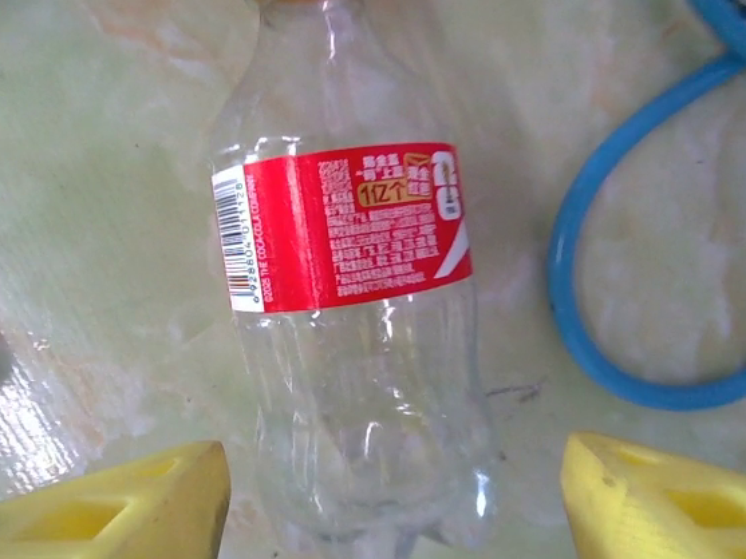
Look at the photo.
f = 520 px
If the arm picks up the red-labelled bottle at (343, 284) and sets it down on the blue stethoscope at (564, 261), is its sideways motion in the image leftward?
no
If the image were rotated 180 degrees in its own plane, which side of the blue stethoscope at (564, 261) would the red-labelled bottle at (343, 284) be on, left or right?
right
